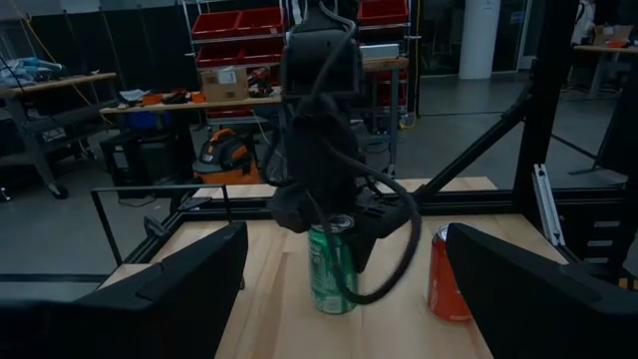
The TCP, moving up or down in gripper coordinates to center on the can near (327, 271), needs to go 180mm down.
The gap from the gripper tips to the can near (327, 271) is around 296mm.
